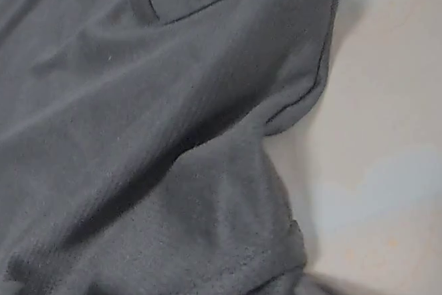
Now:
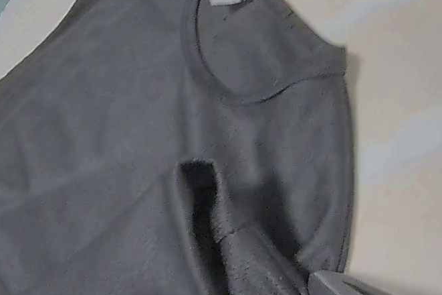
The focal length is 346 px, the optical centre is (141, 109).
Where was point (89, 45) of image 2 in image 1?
out of view
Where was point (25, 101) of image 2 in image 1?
out of view
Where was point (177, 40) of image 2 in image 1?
out of view
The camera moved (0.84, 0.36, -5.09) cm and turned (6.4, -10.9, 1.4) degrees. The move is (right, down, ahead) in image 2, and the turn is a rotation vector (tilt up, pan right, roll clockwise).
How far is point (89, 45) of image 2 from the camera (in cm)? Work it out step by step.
Match in image 1: out of view, so can't triangulate
Depth ≈ 35.0 cm
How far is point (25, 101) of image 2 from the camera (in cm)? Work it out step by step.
Match in image 1: out of view, so can't triangulate
Depth ≈ 40.3 cm
